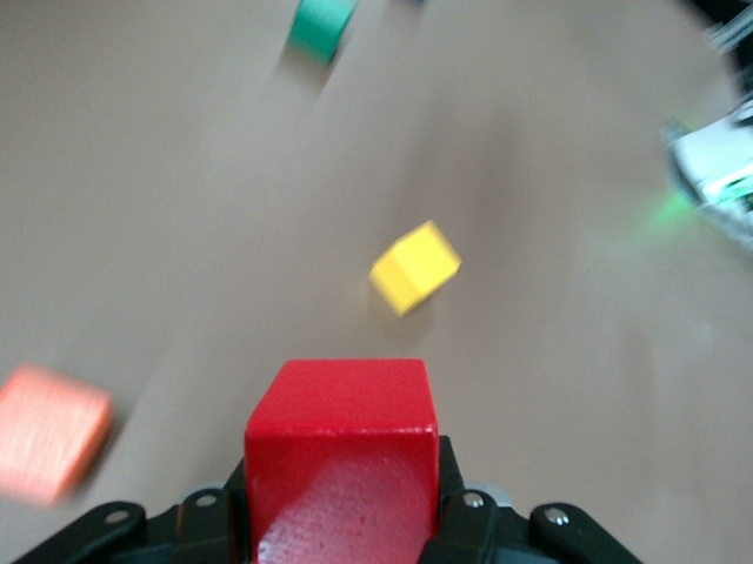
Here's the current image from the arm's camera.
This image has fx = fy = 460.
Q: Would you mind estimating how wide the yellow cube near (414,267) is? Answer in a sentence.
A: For the yellow cube near (414,267), the width is 2.2 inches.
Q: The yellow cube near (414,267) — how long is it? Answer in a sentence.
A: Along its longest axis, the yellow cube near (414,267) measures 3.1 inches.
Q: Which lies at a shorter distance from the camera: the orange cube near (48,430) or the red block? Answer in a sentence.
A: Comparing the orange cube near (48,430) and the red block, the smaller distance from the camera belongs to the red block.
